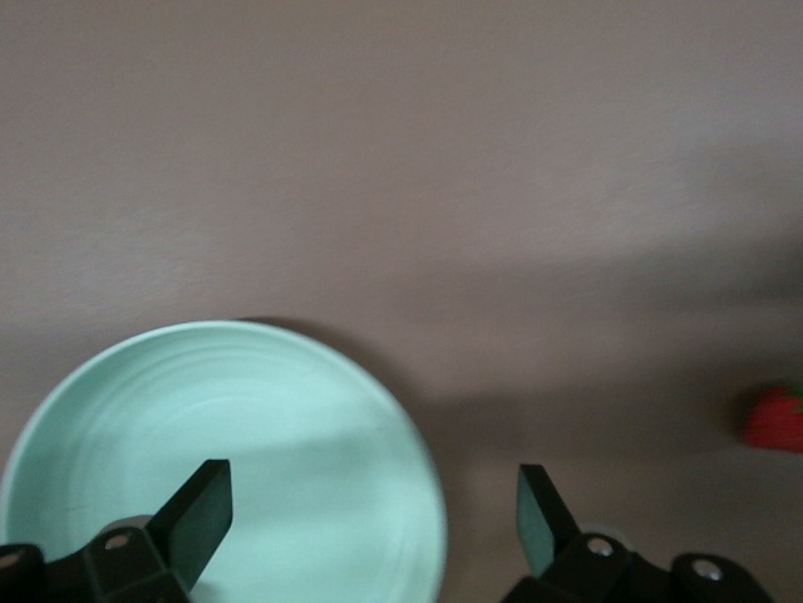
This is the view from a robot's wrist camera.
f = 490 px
Right now, the mint-green plate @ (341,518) is 8.6 cm from the gripper tips.
To face the small red strawberry head-on, the hand should translate 18.4 cm right and 0.0 cm up.
